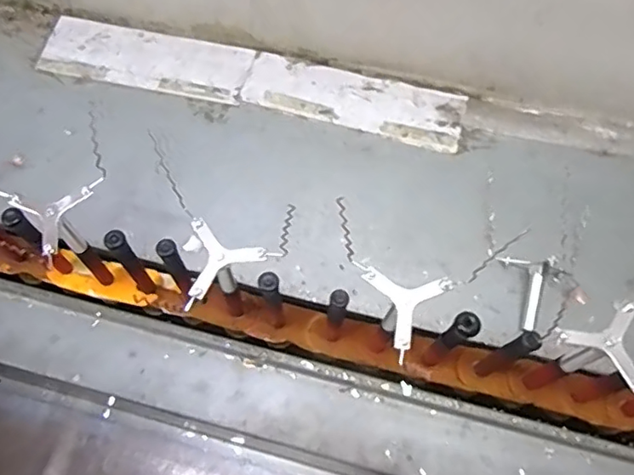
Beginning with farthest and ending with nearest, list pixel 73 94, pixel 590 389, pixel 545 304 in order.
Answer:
pixel 73 94, pixel 545 304, pixel 590 389

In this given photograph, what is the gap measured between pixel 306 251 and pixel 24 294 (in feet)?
1.097

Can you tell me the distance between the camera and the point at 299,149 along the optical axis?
747mm

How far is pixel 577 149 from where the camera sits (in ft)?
2.533

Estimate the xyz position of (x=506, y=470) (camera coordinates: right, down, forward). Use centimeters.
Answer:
(19.6, 24.2, 59.8)

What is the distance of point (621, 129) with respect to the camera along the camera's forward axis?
2.535 ft

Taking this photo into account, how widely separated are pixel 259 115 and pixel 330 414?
1.298 feet

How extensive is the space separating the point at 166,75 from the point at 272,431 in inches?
19.60

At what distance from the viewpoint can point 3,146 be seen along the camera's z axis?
736mm

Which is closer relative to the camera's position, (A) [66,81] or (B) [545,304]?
(B) [545,304]

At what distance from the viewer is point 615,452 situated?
0.614m

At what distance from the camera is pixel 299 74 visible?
79.4cm

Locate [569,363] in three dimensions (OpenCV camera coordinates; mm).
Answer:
(222, 112, 516)

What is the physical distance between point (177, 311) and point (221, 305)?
5.4 centimetres

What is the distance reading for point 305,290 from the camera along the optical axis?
2.186ft

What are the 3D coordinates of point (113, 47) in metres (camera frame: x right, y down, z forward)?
(-0.291, -0.272, 0.805)

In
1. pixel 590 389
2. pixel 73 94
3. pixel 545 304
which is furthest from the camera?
pixel 73 94

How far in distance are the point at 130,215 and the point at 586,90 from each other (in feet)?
1.942

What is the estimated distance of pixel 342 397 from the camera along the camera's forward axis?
619 millimetres

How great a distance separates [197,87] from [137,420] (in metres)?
0.462

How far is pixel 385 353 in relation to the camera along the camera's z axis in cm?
61.5

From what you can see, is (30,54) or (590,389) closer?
(590,389)

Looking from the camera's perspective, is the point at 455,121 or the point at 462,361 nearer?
the point at 462,361
